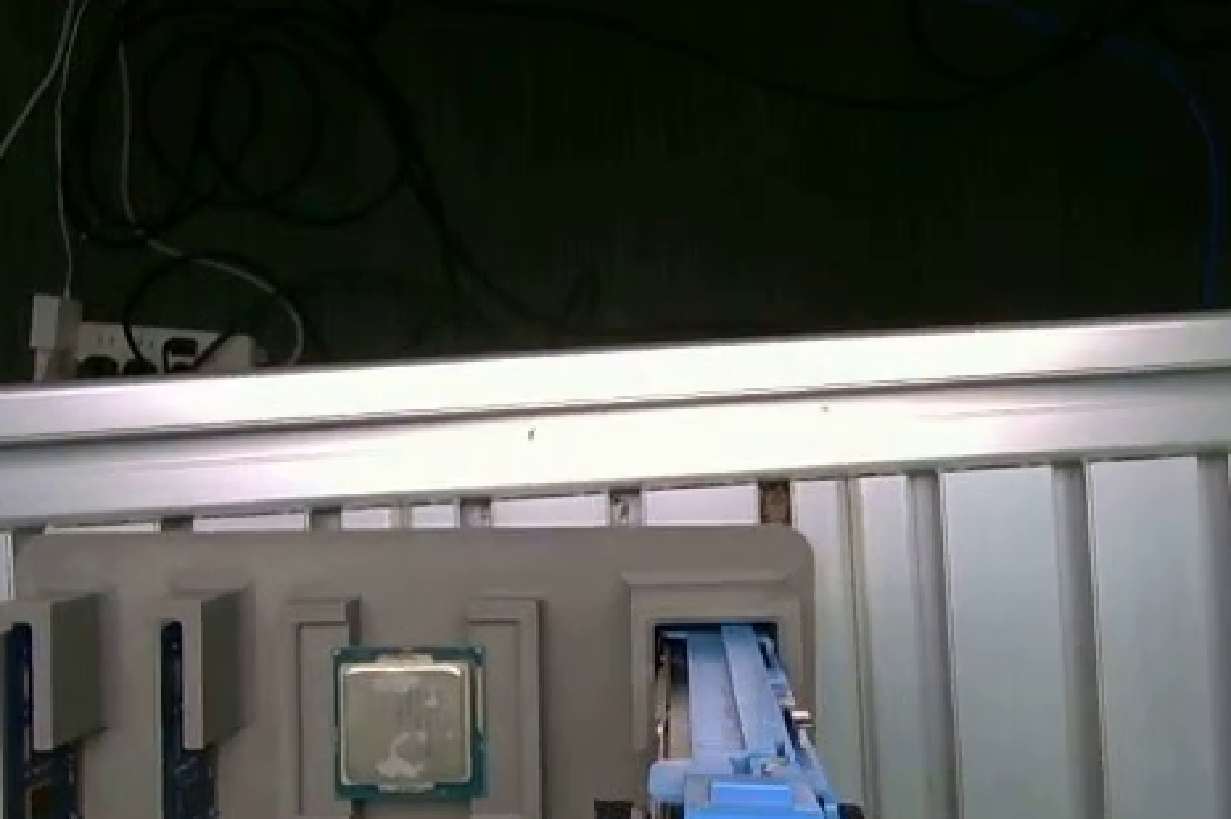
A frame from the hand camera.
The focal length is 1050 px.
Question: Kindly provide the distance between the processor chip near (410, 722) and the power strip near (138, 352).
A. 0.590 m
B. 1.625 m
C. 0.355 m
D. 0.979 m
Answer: D.

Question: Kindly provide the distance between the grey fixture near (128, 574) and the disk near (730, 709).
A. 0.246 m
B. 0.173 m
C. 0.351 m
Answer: B.

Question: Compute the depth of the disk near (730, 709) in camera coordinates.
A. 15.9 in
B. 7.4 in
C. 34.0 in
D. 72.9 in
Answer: B.

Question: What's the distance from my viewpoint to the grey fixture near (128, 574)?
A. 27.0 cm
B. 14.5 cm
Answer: A.

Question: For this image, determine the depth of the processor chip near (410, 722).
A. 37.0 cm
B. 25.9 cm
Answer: B.

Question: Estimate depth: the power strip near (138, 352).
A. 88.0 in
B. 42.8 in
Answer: B.

